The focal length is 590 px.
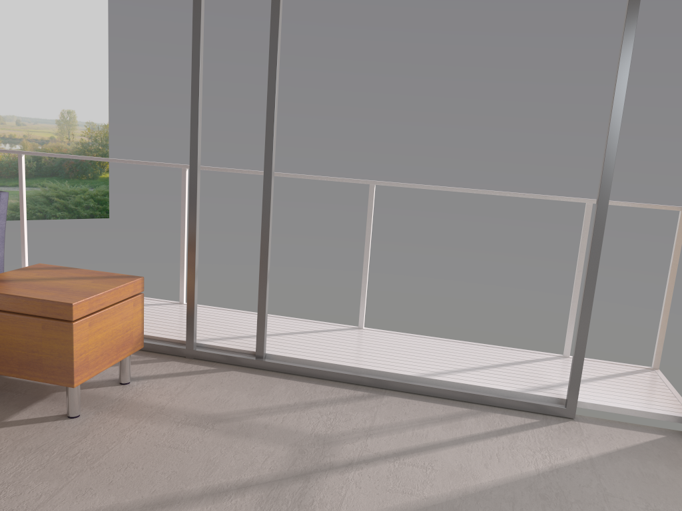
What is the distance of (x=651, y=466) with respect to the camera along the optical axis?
2635 millimetres

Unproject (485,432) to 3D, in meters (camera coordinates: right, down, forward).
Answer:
(0.70, 0.85, 2.84)

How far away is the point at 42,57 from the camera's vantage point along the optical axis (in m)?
20.8

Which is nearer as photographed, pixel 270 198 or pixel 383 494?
pixel 383 494

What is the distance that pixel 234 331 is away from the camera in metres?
3.80

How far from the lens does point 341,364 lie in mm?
3365

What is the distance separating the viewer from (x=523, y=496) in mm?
2331

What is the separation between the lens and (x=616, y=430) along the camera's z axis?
9.69 feet

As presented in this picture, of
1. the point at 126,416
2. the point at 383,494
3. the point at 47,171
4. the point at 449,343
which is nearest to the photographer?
the point at 383,494

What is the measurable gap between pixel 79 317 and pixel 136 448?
0.62 meters

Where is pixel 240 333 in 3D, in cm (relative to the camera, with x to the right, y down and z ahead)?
(-64, 50, 377)

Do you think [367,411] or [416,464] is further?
[367,411]

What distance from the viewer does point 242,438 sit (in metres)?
2.63

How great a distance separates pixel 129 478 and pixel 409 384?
59.8 inches

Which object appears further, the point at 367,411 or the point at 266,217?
the point at 266,217

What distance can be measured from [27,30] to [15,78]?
67.6 inches

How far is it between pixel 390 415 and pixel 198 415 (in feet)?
3.08

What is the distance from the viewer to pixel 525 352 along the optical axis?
3.79 metres

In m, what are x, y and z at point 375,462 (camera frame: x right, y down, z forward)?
(0.15, 0.88, 2.51)

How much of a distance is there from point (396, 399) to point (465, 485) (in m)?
0.80

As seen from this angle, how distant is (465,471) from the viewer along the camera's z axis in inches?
97.8

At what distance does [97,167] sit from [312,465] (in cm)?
2258

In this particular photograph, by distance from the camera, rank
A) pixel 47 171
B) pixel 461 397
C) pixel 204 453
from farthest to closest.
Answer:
pixel 47 171, pixel 461 397, pixel 204 453
